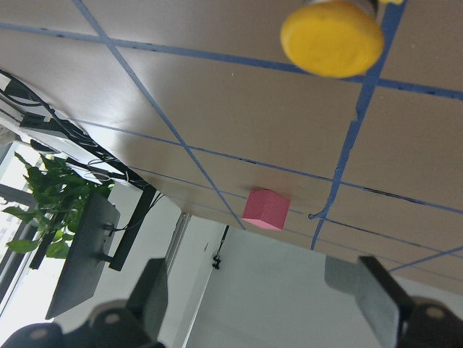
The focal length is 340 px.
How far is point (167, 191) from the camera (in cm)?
94.6
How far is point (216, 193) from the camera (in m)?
0.776
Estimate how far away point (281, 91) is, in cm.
30.5
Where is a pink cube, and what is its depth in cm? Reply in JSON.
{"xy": [265, 210], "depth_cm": 60.3}
